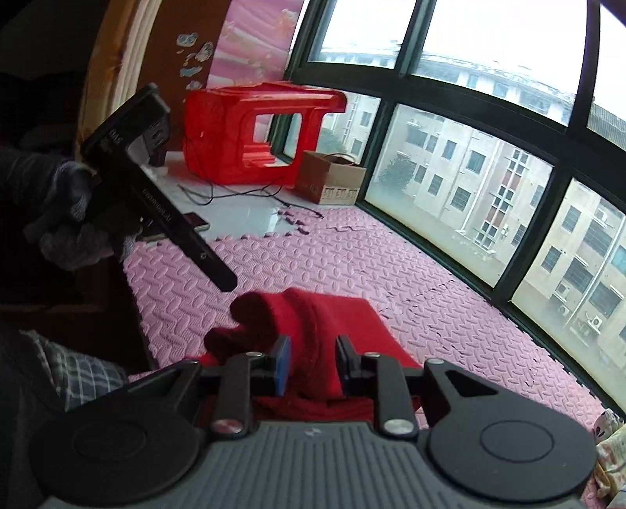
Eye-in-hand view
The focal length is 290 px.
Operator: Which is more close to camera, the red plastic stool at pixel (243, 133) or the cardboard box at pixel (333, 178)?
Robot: the red plastic stool
